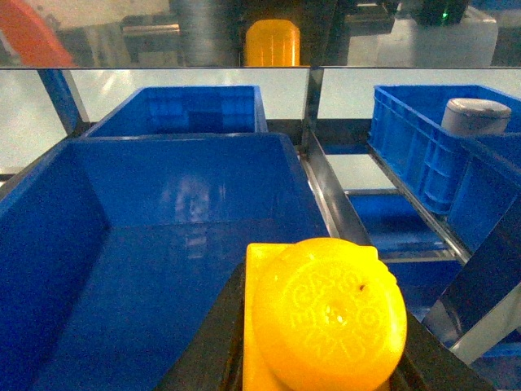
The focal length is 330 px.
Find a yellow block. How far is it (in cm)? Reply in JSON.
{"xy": [321, 313], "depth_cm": 6.3}
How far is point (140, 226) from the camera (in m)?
0.599
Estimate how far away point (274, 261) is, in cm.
7.3
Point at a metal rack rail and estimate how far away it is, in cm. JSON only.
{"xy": [330, 204], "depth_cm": 73.5}
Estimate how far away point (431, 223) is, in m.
0.694
